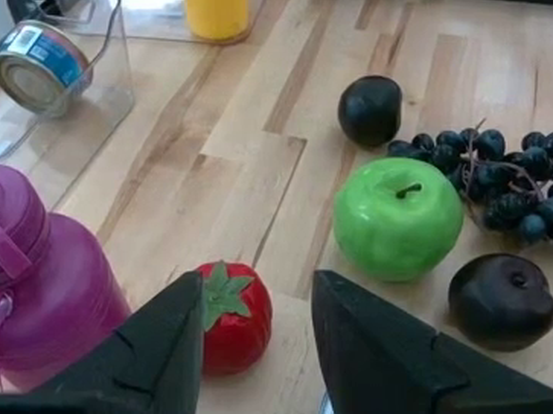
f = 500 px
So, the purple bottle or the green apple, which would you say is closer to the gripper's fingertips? the purple bottle
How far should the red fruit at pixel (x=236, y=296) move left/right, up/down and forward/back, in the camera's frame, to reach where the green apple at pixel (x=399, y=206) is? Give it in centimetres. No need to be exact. right by 10 centimeters / up by 5 centimeters / forward by 2 centimeters
